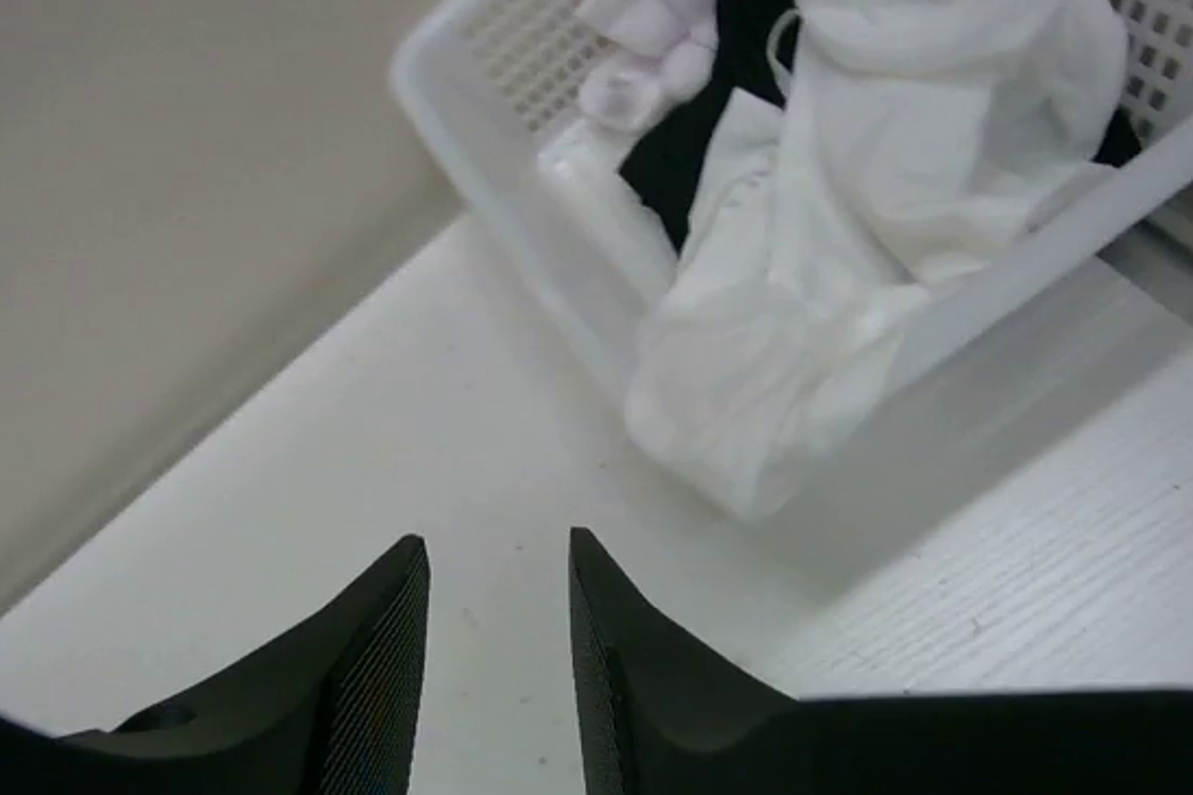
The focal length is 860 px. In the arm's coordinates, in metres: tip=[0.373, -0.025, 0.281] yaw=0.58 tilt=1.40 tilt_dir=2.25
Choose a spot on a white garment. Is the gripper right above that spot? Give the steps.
White garment: pixel (958, 79)
Spot straight below the gripper: (834, 750)
Gap right in the picture ~ 0.112 m
Gap up in the picture ~ 0.231 m
Picture right, in the arm's axes = (cos(yaw), sin(yaw)) = (cos(0.58), sin(0.58)) = (0.836, 0.548)
Picture up, in the arm's axes = (-sin(yaw), cos(yaw)) = (-0.548, 0.836)
Move = gap right * picture right + gap up * picture up = 0.112 * (0.836, 0.548) + 0.231 * (-0.548, 0.836) = (-0.033, 0.254) m
Target = tip + move = (0.373, -0.025) + (-0.033, 0.254) = (0.340, 0.229) m
Distance to move = sqrt((-0.033)**2 + 0.254**2) = 0.256 m
Lined up (within 0.02 m)? 0.256 >= 0.02, so no
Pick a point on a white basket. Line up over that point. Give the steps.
White basket: pixel (488, 72)
Spot straight below the gripper: (834, 750)
Gap right in the picture ~ -0.106 m
Gap up in the picture ~ 0.369 m
Picture right, in the arm's axes = (cos(yaw), sin(yaw)) = (cos(0.58), sin(0.58)) = (0.836, 0.548)
Picture up, in the arm's axes = (-sin(yaw), cos(yaw)) = (-0.548, 0.836)
Move = gap right * picture right + gap up * picture up = -0.106 * (0.836, 0.548) + 0.369 * (-0.548, 0.836) = (-0.291, 0.250) m
Target = tip + move = (0.373, -0.025) + (-0.291, 0.250) = (0.082, 0.225) m
Distance to move = sqrt((-0.291)**2 + 0.250**2) = 0.384 m
Already lined up (within 0.02 m)? 0.384 >= 0.02, so no
